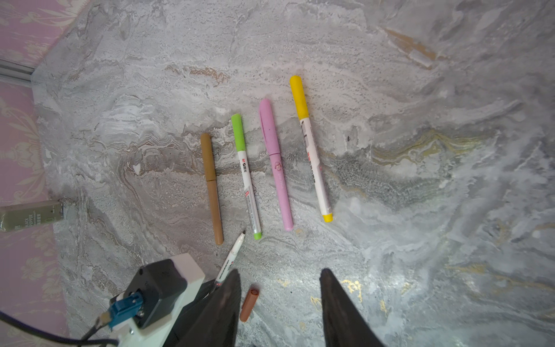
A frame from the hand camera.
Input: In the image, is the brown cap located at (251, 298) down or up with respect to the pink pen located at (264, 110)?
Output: Down
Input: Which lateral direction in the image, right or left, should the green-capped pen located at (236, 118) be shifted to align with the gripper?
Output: Right
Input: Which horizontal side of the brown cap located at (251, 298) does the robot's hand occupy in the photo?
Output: Right
